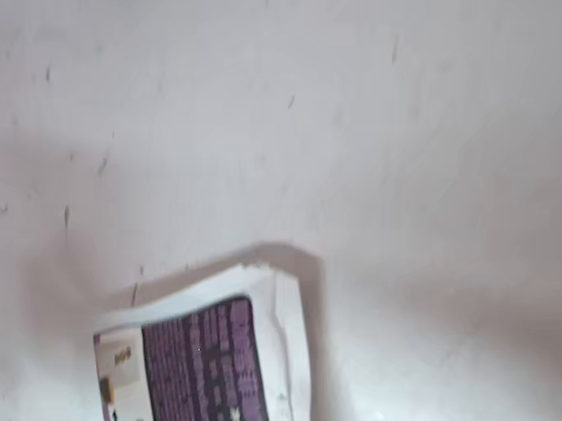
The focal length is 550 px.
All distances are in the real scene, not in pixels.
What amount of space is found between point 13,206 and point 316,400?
0.197 m

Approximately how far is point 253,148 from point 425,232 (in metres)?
0.067

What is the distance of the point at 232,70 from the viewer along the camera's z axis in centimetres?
19.7

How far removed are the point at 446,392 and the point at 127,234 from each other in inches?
5.52

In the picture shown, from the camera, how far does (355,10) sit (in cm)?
17.0

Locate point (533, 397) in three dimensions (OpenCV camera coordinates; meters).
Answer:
(0.061, 0.043, 0.131)

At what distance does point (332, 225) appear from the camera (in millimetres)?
169

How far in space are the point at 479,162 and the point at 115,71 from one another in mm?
155

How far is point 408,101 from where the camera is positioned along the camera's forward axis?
0.515ft

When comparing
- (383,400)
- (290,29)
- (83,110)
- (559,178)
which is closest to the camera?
(559,178)

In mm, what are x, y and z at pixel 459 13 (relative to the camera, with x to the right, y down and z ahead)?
(45, -45, 151)

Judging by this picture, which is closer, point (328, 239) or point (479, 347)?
point (479, 347)

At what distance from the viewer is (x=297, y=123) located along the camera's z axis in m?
0.179

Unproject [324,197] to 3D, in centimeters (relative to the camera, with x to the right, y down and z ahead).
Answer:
(1.3, -0.2, 17.1)

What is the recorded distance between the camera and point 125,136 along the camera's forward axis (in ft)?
0.751

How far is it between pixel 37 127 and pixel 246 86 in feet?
0.427

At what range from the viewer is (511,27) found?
0.470ft

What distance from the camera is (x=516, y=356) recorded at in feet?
0.440

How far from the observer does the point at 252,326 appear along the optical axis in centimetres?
17.0

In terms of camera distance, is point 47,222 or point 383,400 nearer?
point 383,400

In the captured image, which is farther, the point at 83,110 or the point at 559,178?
the point at 83,110

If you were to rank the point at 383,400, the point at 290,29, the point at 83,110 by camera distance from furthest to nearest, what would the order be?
the point at 83,110
the point at 290,29
the point at 383,400

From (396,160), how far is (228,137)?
6.5cm
